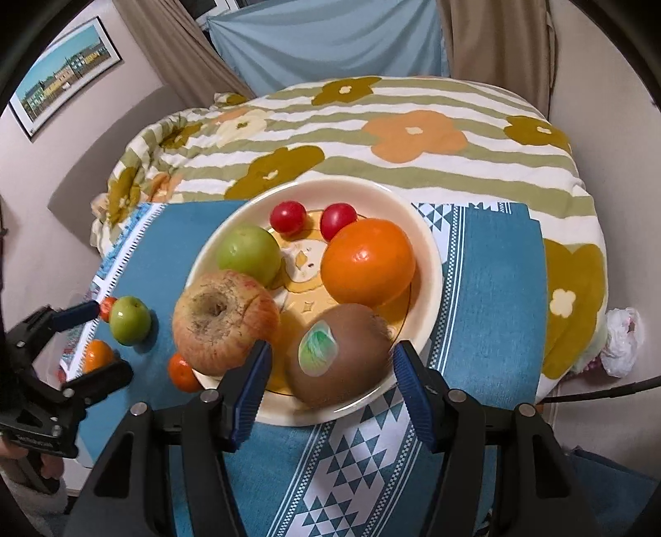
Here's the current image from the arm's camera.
Is the width of the big orange near x=368, y=262 over 0.1m? Return a boolean.
false

Would carrying the kiwi to the cream plate near x=299, y=293 move it farther from the camera or closer to the camera?
farther

Which side of the image would the cream plate near x=299, y=293 move toward on its way to the green apple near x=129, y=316, the left or the right?
left

Moving the green apple horizontally to reach the big orange near x=368, y=262: right or left?
right

